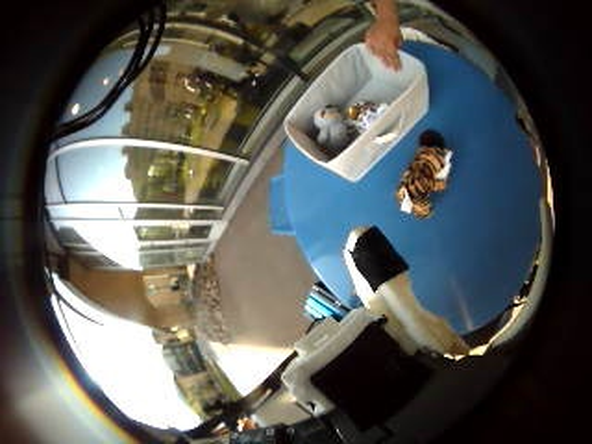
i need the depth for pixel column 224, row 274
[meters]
3.044

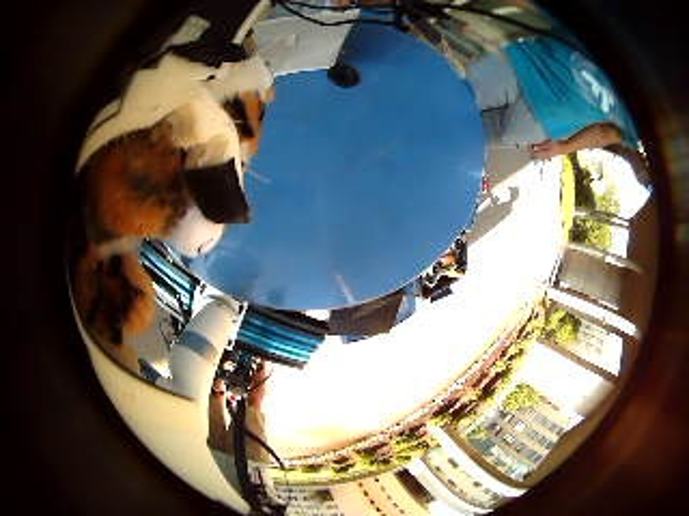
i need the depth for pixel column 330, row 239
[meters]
0.327

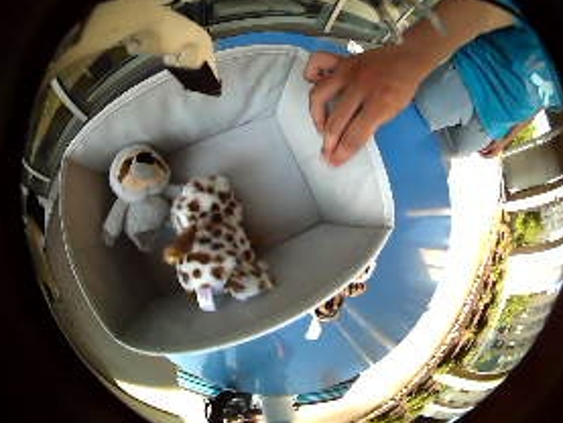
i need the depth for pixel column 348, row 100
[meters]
0.098

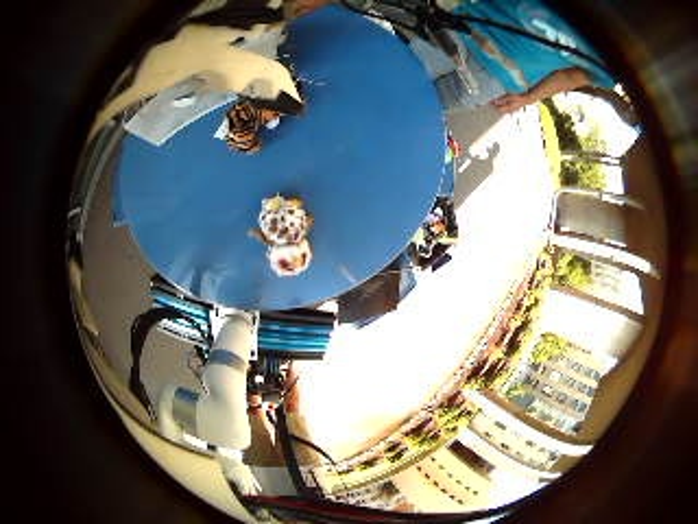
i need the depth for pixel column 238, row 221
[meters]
0.293

